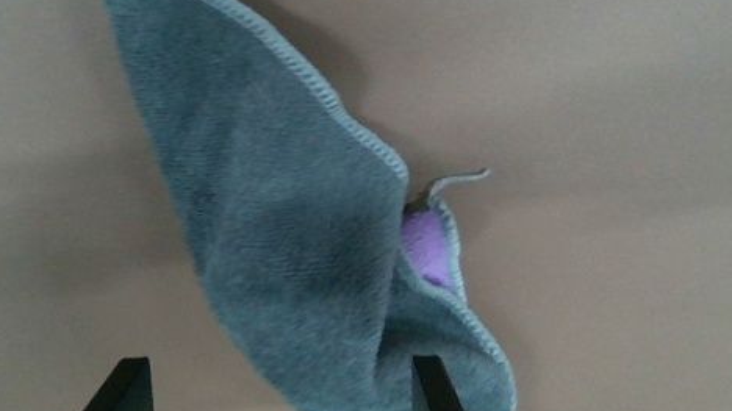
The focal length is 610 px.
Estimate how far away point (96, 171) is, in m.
0.226
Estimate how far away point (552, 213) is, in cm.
22.6
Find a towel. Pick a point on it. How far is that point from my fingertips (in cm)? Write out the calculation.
Where the fingertips would meet: at (283, 375), depth ≈ 16.4 cm
Towel: at (330, 286), depth ≈ 21.2 cm
Ahead = object depth − fingertip depth = 21.2 − 16.4 = 4.8 cm
Right of the fingertips ≈ 1.4 cm
Down from the fingertips ≈ -1.4 cm
Straight-line distance = √(ahead² + right² + down²) = √(4.8² + 1.4² + (-1.4)²) = 5.2 cm
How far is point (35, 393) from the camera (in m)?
0.288
